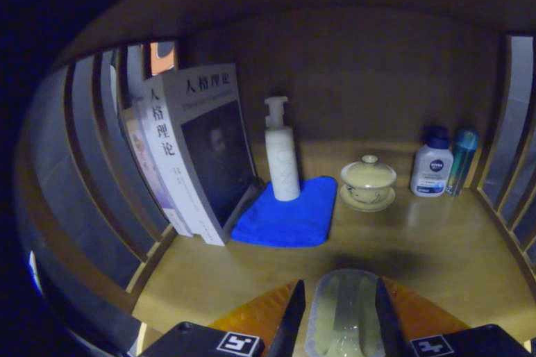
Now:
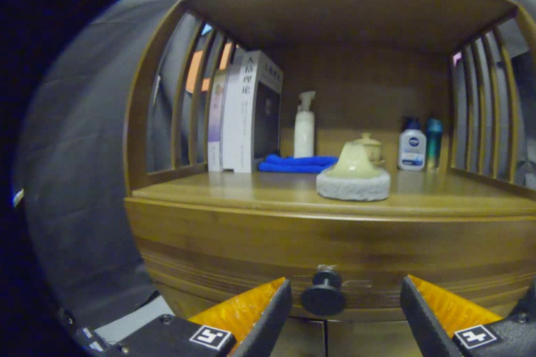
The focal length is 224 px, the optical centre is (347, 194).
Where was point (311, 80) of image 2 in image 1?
[280, 69]
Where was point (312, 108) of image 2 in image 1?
[287, 120]
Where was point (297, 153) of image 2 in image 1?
[277, 191]
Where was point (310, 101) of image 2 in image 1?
[282, 109]
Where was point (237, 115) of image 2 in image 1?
[176, 183]
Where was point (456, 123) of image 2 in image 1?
[497, 139]
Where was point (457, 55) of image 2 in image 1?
[515, 37]
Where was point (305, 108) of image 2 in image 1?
[276, 122]
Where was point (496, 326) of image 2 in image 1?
on the gripper
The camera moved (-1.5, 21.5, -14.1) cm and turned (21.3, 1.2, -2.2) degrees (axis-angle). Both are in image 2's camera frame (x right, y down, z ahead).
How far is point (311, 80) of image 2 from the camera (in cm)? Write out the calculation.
Match in image 1: (280, 69)
Lens distortion: too large to triangulate
Depth by eye ≈ 47.3 cm
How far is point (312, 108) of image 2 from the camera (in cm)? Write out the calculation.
Match in image 1: (287, 120)
Lens distortion: too large to triangulate
Depth by eye ≈ 49.3 cm
